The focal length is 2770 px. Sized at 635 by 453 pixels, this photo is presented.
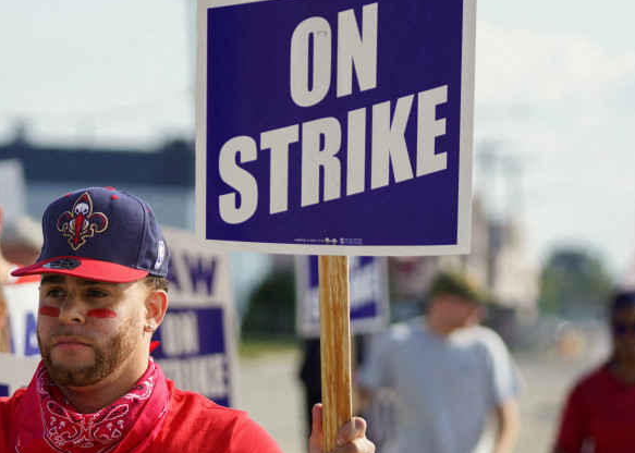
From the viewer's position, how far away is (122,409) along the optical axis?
4.99 metres

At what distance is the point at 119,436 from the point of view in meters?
4.96

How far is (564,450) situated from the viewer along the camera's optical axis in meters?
13.1

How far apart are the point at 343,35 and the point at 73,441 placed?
960 mm

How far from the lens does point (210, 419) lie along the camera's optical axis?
5150 millimetres

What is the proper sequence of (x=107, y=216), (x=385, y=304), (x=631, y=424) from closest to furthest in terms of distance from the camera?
(x=107, y=216), (x=631, y=424), (x=385, y=304)

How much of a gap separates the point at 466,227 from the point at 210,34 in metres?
0.61

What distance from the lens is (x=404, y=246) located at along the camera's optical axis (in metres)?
5.29

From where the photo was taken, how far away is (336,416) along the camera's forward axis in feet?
16.1

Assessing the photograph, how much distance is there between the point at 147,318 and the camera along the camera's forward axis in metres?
5.32

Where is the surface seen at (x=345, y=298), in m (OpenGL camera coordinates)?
(0.05, -0.13, -5.01)

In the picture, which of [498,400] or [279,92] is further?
[498,400]

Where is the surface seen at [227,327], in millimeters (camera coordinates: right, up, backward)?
(-377, -421, -11562)

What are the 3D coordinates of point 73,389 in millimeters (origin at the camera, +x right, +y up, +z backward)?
(-450, -301, -5100)

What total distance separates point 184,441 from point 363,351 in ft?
35.5

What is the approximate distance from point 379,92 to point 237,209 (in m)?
0.36

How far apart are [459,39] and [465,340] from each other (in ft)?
28.8

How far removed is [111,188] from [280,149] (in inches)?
15.5

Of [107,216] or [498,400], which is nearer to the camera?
[107,216]

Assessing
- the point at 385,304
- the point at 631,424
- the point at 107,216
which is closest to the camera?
the point at 107,216

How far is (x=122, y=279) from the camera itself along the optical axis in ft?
16.6

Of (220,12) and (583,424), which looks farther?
(583,424)

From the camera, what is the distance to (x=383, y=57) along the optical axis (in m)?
5.28
